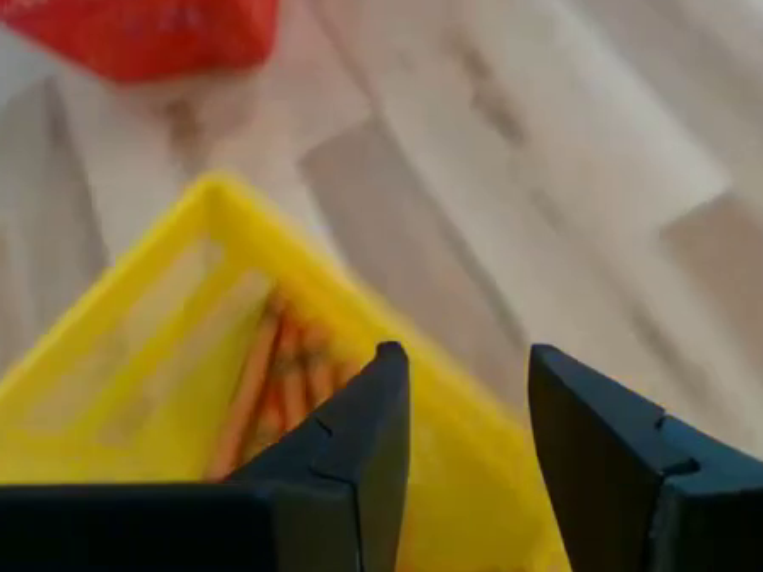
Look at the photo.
In the image from the wrist camera, what shift lines the gripper up on the red basket at column 189, row 24? No need to be exact. Spell it out.
left ten centimetres, up seven centimetres

Find the gripper displacement, left-right and up-down in the camera view, that aligns it with the yellow basket at column 102, row 411. No need to be exact. Spell it out.
left eleven centimetres, down five centimetres

The red basket at column 189, row 24: still ahead of the fingertips after they advance 31 centimetres in the direction they face? Answer yes or no.
no

i need the depth for the yellow basket at column 102, row 411
No need to be exact. Spell it out.
eighteen centimetres

